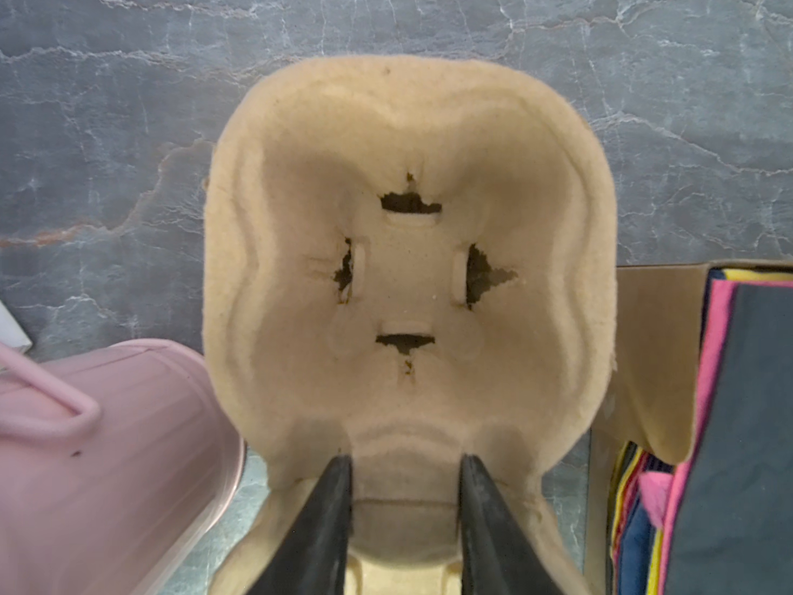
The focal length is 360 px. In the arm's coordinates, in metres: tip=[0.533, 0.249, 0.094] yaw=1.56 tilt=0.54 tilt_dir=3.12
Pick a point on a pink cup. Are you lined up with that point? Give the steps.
Pink cup: at (60, 474)
Going straight down, the gripper lands at: (402, 480)
Error right in the picture ≈ -0.086 m
Error up in the picture ≈ 0.002 m
Picture right, in the arm's axes = (cos(yaw), sin(yaw)) = (cos(1.56), sin(1.56)) = (0.011, 1.000)
Picture up, in the arm's axes = (-sin(yaw), cos(yaw)) = (-1.000, 0.011)
Move = error right · picture right + error up · picture up = -0.086 · (0.011, 1.000) + 0.002 · (-1.000, 0.011) = (-0.003, -0.086) m
Target = tip + move = (0.533, 0.249) + (-0.003, -0.086) = (0.530, 0.163) m
Distance to move = √((-0.003)² + (-0.086)²) = 0.086 m
Lined up (within 0.02 m)? 0.086 ≥ 0.02, so no
